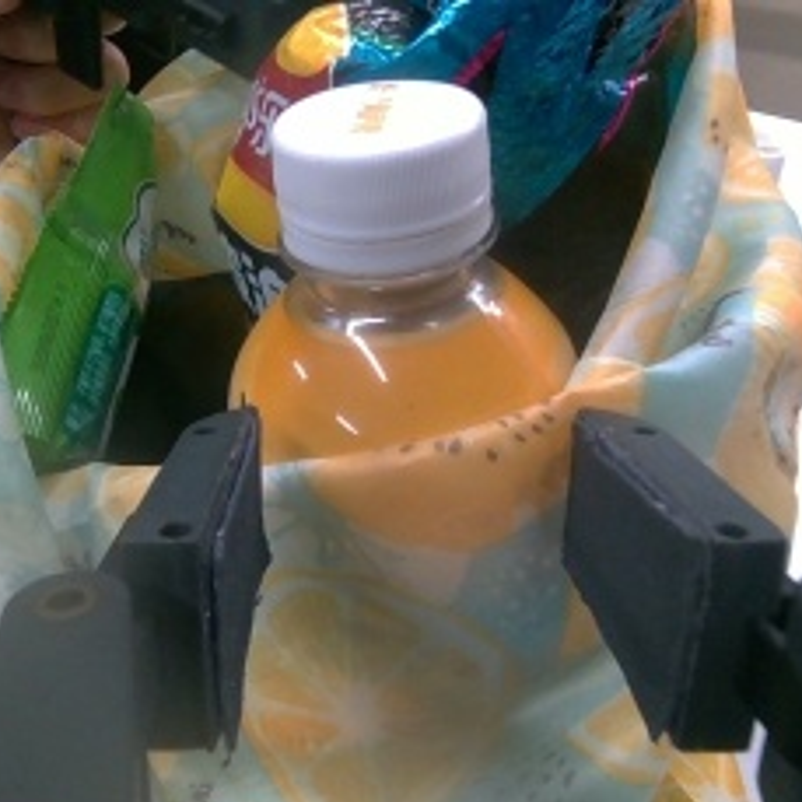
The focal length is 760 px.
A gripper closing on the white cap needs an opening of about 1.0 inches.
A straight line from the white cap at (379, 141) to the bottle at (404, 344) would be 1.0 inches long.
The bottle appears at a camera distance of 4.0 inches.
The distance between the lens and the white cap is 3.4 inches.
